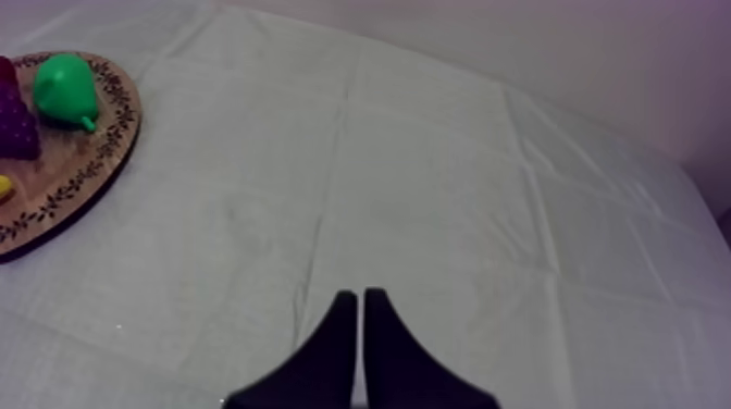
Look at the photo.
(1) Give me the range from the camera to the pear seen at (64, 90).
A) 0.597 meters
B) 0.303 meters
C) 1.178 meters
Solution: B
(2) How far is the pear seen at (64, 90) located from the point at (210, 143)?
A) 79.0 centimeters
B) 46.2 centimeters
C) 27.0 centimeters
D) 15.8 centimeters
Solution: D
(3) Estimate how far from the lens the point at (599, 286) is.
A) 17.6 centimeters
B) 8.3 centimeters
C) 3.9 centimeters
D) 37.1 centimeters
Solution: D
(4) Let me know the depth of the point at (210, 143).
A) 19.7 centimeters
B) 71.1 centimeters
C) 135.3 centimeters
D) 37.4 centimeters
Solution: D
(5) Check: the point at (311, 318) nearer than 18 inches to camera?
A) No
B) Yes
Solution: B
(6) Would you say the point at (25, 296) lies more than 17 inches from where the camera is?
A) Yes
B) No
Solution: B
